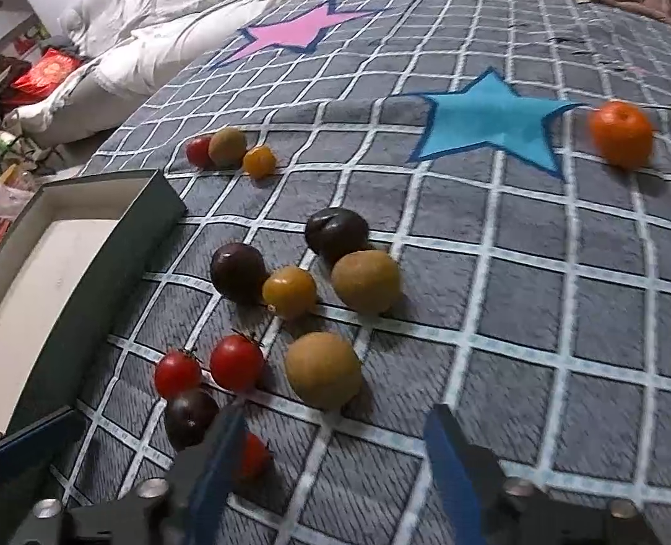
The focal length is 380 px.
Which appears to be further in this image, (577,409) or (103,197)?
(103,197)

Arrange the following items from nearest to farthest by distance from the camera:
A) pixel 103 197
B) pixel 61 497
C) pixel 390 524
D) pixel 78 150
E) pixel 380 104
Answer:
pixel 390 524, pixel 61 497, pixel 380 104, pixel 103 197, pixel 78 150

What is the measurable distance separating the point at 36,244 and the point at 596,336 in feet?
1.408

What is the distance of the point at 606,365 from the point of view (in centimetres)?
11.3

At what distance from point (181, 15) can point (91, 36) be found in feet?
3.269

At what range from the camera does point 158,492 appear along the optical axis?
67mm

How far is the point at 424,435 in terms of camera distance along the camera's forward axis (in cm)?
10.7

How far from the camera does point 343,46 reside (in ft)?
1.083

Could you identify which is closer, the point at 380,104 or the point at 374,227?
the point at 374,227

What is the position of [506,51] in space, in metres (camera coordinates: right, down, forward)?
(0.144, -0.194, 0.262)

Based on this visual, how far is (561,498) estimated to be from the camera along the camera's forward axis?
0.092 metres

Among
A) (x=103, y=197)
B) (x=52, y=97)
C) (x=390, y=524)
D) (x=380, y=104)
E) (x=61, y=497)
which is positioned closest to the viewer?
(x=390, y=524)

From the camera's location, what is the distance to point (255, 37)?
17.25 inches

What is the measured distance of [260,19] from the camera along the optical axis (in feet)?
1.606

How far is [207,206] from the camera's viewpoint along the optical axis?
227mm

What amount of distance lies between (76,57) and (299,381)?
2930mm

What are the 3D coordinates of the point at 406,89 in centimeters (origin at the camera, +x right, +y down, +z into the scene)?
(5.1, -13.3, 24.9)

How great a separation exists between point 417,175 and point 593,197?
9.3 centimetres

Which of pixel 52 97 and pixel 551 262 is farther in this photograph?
pixel 52 97

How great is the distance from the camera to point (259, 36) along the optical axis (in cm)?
43.7

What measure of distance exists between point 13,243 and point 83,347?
0.666ft

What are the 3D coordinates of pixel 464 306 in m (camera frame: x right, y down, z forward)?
(0.051, 0.013, 0.143)

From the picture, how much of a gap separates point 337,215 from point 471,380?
3.36 inches
